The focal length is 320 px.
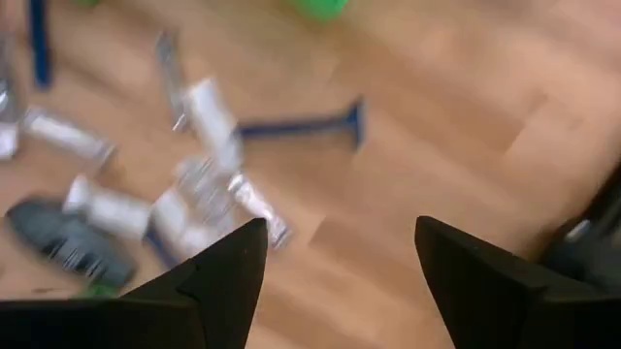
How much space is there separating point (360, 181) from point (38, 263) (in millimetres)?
323

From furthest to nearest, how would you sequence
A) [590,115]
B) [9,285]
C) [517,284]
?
1. [9,285]
2. [590,115]
3. [517,284]

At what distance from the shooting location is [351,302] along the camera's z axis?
0.304 meters

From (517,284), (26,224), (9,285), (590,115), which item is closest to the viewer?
(517,284)

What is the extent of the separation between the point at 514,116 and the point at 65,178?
1.370 feet

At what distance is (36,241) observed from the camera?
26.0cm

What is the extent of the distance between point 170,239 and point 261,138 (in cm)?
13.1

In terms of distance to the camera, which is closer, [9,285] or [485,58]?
[485,58]

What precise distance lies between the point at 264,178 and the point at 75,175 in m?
0.179

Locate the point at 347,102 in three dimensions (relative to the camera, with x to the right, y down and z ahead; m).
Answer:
(0.028, -0.064, 0.280)

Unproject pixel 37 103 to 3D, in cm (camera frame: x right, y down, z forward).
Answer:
(-25.5, -6.5, 28.4)

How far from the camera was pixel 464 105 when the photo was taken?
0.914 ft

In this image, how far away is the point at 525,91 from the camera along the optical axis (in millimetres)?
276

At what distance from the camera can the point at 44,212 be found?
10.35 inches

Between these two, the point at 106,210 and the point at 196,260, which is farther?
the point at 106,210

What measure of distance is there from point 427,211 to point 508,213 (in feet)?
0.250

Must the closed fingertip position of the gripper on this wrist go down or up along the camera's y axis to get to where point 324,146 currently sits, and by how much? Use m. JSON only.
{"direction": "up", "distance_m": 0.043}

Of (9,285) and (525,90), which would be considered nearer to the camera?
(525,90)

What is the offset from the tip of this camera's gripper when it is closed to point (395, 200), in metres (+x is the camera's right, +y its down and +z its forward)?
(0.062, 0.005, 0.182)

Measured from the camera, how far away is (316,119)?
0.281 metres

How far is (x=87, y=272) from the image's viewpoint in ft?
0.917

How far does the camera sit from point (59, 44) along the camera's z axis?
0.277 metres

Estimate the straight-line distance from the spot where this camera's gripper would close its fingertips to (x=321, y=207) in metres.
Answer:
0.184

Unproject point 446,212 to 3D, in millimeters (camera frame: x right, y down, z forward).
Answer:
(121, 36, 292)

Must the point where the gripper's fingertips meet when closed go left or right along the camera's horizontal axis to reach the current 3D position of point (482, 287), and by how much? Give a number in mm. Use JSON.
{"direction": "right", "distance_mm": 27}

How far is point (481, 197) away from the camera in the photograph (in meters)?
0.289

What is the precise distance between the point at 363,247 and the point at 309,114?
0.438 ft
